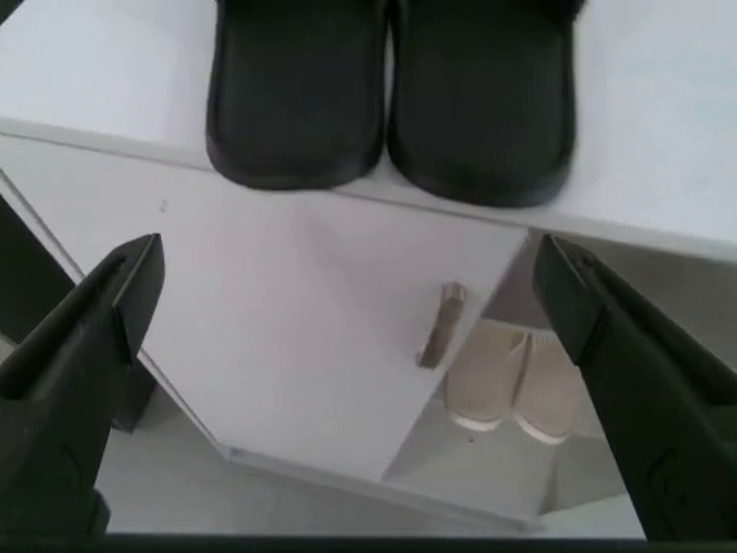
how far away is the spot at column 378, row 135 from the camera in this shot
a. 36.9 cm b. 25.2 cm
b.
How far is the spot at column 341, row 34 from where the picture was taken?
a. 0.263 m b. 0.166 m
a.
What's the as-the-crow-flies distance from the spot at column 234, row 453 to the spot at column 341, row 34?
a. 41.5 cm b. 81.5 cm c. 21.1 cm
b.
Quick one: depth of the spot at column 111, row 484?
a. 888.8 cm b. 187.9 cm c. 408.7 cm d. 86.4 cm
d.
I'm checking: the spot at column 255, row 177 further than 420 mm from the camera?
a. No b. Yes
a.
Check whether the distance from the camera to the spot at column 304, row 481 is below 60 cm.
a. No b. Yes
a.
